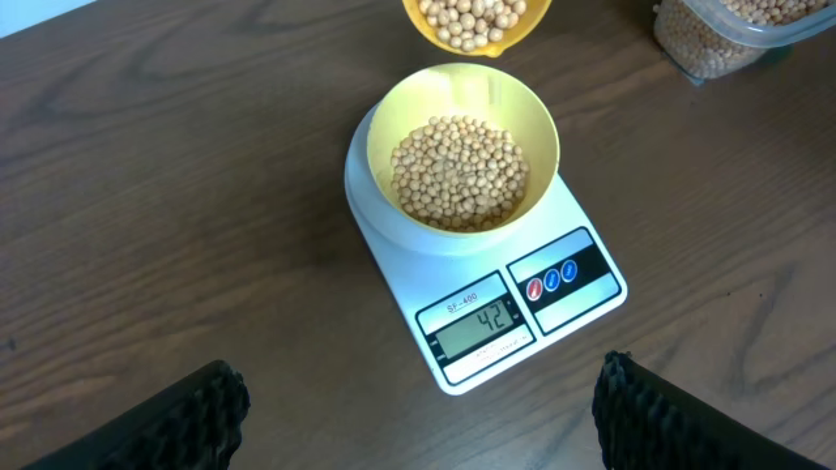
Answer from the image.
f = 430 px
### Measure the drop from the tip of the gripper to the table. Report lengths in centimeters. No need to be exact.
Roughly 21 centimetres

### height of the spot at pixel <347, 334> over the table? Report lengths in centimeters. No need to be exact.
Roughly 0 centimetres

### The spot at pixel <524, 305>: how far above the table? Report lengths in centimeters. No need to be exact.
Roughly 2 centimetres

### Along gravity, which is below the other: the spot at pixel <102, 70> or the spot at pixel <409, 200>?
The spot at pixel <102, 70>

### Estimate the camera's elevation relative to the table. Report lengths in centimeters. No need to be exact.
Roughly 31 centimetres

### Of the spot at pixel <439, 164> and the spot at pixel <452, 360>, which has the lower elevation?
The spot at pixel <452, 360>

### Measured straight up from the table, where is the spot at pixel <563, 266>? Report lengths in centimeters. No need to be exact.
Roughly 2 centimetres

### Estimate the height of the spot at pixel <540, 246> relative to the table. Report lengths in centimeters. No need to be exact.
Roughly 2 centimetres

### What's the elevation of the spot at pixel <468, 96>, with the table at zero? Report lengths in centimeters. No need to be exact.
Roughly 6 centimetres

